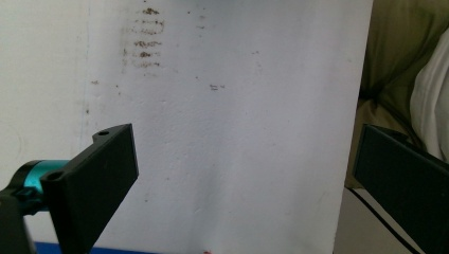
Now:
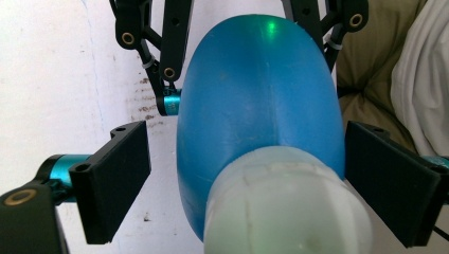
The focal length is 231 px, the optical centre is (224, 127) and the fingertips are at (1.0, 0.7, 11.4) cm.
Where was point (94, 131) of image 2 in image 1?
[76, 58]
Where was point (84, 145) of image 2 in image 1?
[60, 71]
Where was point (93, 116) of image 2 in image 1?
[78, 40]
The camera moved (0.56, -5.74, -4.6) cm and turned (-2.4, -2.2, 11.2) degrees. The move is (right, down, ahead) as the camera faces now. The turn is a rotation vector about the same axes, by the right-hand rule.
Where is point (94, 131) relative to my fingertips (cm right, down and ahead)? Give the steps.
In image 1: (76, 58)
Lens distortion: small
With the camera's turn undone = (76, 58) rotated by (2.4, 2.2, -11.2) degrees = (75, 78)
Disparity in y = 78 − 131 = -53 px
Pixels from centre = 78 − 127 = -49 px
Depth = (focal length × move down − pixels from centre × move ahead) ÷ disparity = (231 × (-5.74) − (-49) × (-4.6)) ÷ (-53) = (-1325.94 − 225.4) ÷ (-53) = -1551.34 ÷ (-53) = 29.3 cm
Right of the camera ≈ -16.6 cm
Down from the camera ≈ 0.6 cm
Offset = (right, down, depth) − fingertips = (-16.6, 0.6, 29.3) − (1.0, 0.7, 11.4) = (-17.6, -0.1, 17.9) cm
Between the fingers? no
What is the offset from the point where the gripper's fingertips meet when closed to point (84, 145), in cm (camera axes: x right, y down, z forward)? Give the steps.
In image 1: (60, 71)
Lens distortion: small
With the camera's turn undone = (60, 71) rotated by (2.4, 2.2, -11.2) degrees = (63, 94)
Disparity in y = 94 − 145 = -51 px
Pixels from centre = 94 − 127 = -33 px
Depth = (focal length × move down − pixels from centre × move ahead) ÷ disparity = (231 × (-5.74) − (-33) × (-4.6)) ÷ (-51) = (-1325.94 − 151.8) ÷ (-51) = -1477.74 ÷ (-51) = 29.0 cm
Right of the camera ≈ -17.8 cm
Down from the camera ≈ 2.3 cm
Offset = (right, down, depth) − fingertips = (-17.8, 2.3, 29.0) − (1.0, 0.7, 11.4) = (-18.8, 1.6, 17.6) cm
Between the fingers? no
